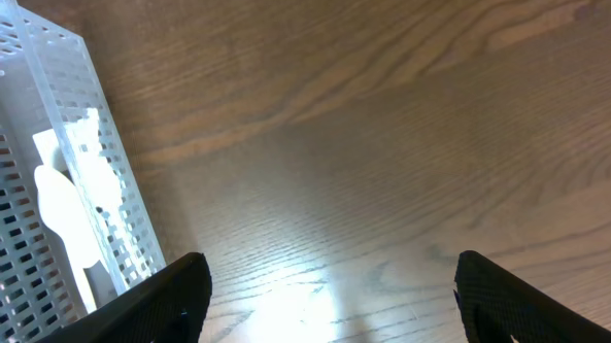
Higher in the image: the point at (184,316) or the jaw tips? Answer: In the image, the jaw tips appear higher than the point at (184,316).
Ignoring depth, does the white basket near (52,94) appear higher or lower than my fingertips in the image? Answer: The white basket near (52,94) is higher in the image.
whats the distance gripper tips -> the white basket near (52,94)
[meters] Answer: About 0.289 m from the white basket near (52,94).
